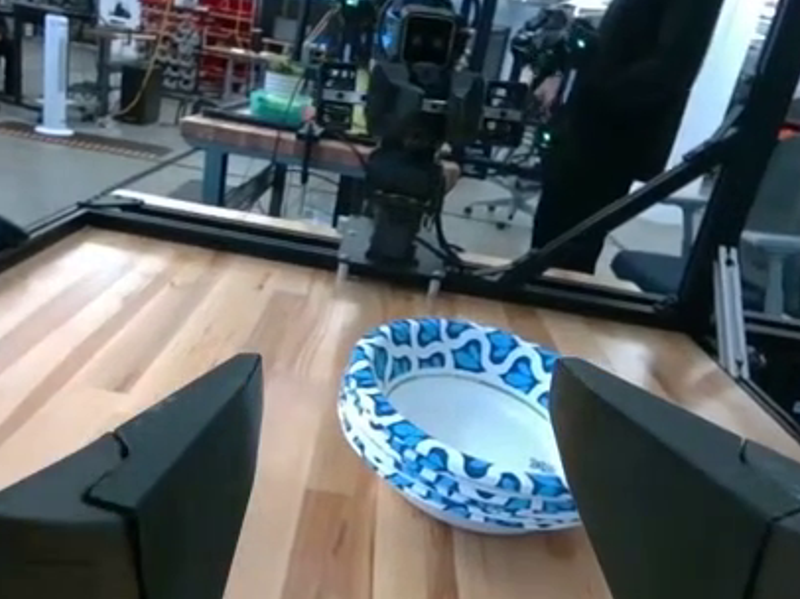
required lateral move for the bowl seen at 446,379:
right
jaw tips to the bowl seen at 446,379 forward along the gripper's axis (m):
0.312
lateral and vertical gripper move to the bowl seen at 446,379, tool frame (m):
right: 0.050; down: 0.171
